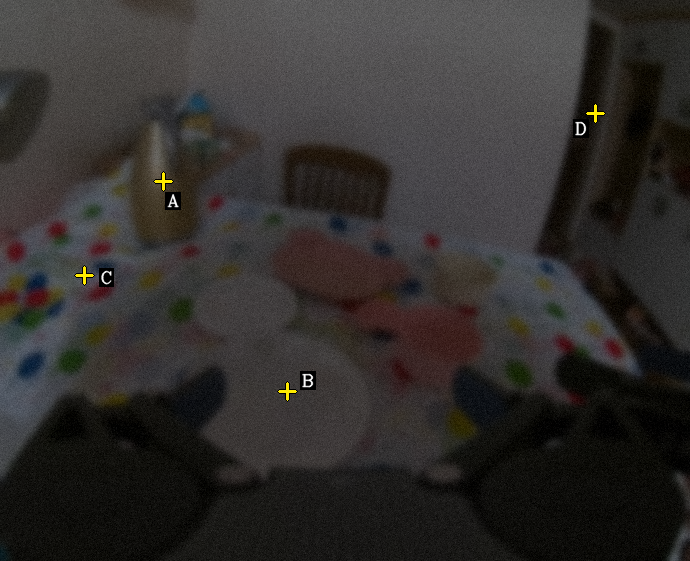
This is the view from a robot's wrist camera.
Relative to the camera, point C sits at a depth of 50 cm.
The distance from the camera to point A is 58 cm.
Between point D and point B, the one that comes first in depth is point B.
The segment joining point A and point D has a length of 344 cm.
